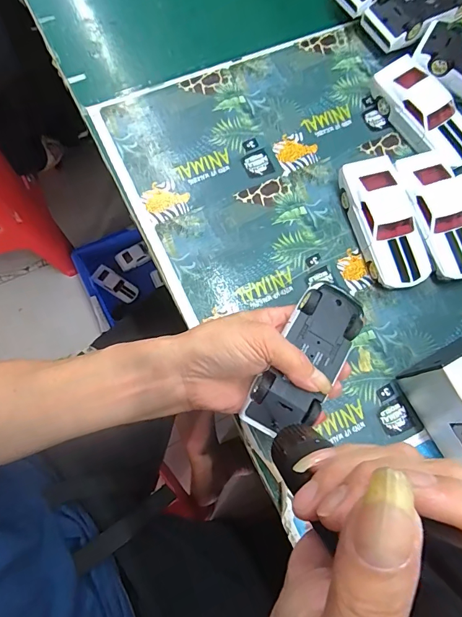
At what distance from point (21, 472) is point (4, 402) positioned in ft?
0.435

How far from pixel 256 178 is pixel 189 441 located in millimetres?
576

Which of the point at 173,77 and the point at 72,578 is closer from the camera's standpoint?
the point at 72,578

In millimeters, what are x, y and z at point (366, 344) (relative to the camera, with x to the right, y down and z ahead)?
(127, 34, 365)

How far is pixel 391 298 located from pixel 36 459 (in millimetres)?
398

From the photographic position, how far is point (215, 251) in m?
0.386

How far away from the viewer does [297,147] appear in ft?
1.379

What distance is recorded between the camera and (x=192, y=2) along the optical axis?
46.3 centimetres

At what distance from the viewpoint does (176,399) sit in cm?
28.6

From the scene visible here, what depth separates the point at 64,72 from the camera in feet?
1.426

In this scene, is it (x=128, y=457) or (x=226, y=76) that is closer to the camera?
(x=226, y=76)

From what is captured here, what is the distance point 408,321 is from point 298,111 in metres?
0.247

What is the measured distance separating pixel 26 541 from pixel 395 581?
1.205 feet

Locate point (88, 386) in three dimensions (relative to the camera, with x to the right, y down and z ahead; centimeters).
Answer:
(-10.5, 5.8, 29.2)

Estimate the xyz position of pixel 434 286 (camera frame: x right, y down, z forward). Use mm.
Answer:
(200, -21, 385)

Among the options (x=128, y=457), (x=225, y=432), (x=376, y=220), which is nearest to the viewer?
(x=376, y=220)

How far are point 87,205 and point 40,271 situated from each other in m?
0.247

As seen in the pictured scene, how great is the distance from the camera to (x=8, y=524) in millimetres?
344

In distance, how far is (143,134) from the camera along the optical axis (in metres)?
0.414

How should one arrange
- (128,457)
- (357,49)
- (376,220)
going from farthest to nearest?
(128,457) > (357,49) > (376,220)

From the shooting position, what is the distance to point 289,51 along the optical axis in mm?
454

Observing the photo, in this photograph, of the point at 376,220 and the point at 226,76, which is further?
the point at 226,76

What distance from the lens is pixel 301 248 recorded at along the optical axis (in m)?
0.389
